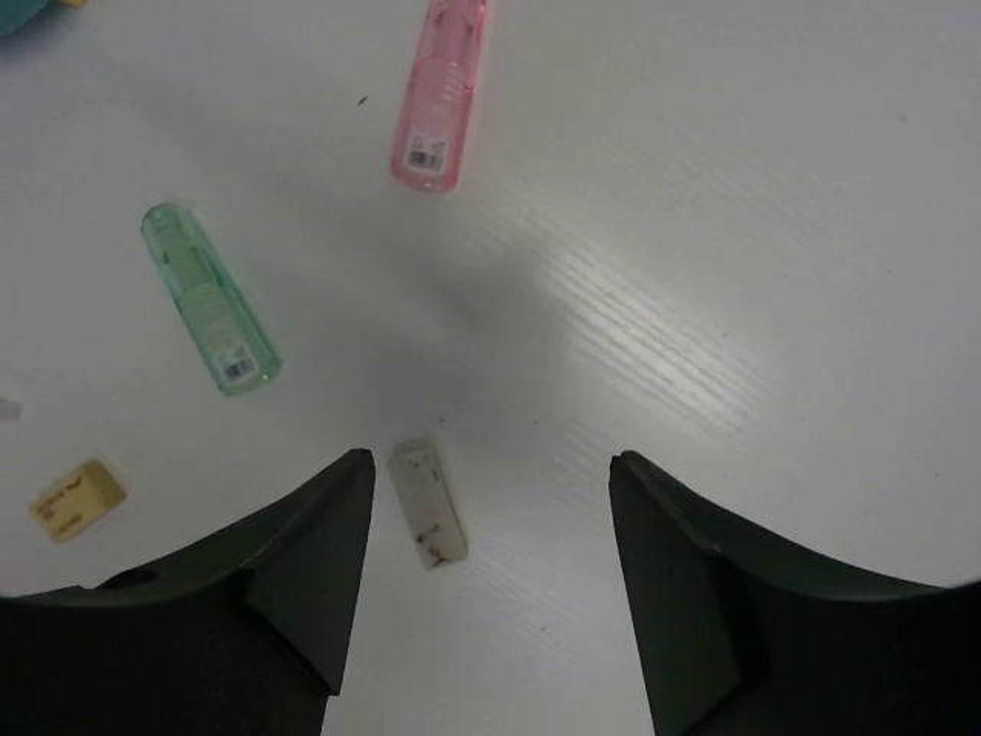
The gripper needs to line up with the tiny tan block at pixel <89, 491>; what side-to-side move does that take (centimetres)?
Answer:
Approximately 17.9 centimetres left.
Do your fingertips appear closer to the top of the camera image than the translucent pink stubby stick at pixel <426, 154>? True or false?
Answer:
False.
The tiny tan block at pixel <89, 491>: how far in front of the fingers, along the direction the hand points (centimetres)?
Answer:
5.5 centimetres.
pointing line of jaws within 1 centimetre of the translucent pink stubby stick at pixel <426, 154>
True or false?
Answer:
False
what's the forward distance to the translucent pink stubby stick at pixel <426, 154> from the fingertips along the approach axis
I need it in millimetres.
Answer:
That'd be 140 millimetres.
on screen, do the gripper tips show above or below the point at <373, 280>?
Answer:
In the camera image, the gripper tips are below the point at <373, 280>.
